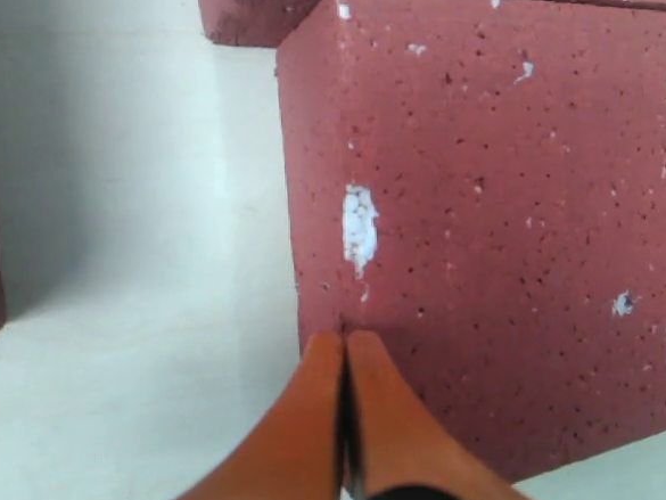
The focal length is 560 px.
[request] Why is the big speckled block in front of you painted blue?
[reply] The big speckled block is actually a dull red, not blue.
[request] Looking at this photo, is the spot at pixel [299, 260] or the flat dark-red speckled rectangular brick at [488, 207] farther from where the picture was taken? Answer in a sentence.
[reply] Depth comparison of the spot at pixel [299, 260] and the flat dark-red speckled rectangular brick at [488, 207]: the farther is the spot at pixel [299, 260].
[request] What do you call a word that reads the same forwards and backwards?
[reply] A palindrome
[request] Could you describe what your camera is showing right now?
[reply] A large reddish block with small pits and pale chipped spots fills much of the right side, resting on a pale surface. Parts of other dark-red objects show at the top and left edges, and my own gripper reaches in from the bottom.
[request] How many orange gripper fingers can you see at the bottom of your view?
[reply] I can see two orange gripper fingers.
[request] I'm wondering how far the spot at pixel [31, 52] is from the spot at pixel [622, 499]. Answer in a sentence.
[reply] From the spot at pixel [622, 499] to the spot at pixel [31, 52] it is 24.8 centimeters.
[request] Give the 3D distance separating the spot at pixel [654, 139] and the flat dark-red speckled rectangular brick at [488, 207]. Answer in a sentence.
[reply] Measured point to point, the spot at pixel [654, 139] and the flat dark-red speckled rectangular brick at [488, 207] are 5.3 centimeters apart.
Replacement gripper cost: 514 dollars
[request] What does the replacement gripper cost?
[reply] 514 dollars
